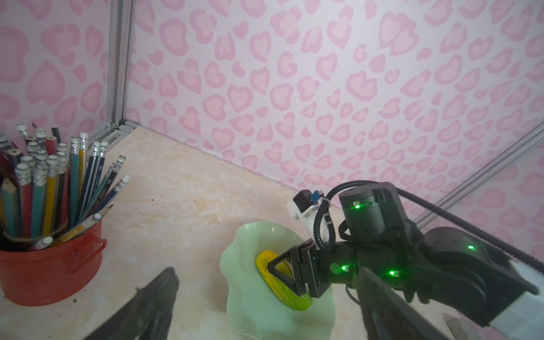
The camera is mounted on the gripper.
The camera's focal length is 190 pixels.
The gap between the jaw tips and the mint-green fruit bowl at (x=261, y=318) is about 11.8 inches.
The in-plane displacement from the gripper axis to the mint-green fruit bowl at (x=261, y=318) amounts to 0.2 inches to the left and 10.7 inches down.
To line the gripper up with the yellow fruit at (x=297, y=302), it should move 2.4 inches to the right and 10.5 inches down.
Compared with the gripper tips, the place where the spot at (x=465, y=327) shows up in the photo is lower.
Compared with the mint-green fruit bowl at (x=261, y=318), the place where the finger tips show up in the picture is higher.
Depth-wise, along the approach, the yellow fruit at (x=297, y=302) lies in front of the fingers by 5.7 inches.
